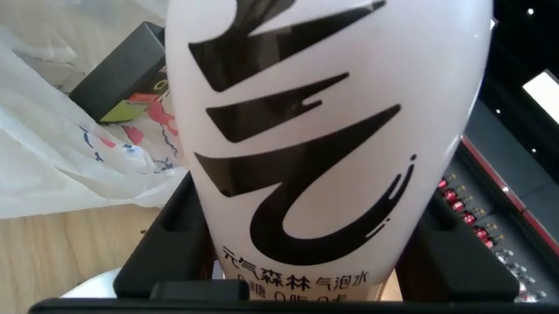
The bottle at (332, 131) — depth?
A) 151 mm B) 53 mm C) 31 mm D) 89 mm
B
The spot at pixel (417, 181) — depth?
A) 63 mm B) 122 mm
A
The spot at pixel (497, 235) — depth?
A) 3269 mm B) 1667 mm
B
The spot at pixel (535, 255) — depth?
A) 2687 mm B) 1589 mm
B
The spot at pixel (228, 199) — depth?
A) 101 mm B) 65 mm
B
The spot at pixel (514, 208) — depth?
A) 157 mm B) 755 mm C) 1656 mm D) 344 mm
C
